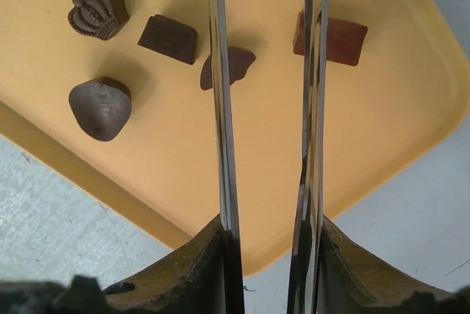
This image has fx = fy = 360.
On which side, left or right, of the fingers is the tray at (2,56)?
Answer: Left, no doubt.
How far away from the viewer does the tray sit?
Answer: It's roughly 0.193 metres from the lens.
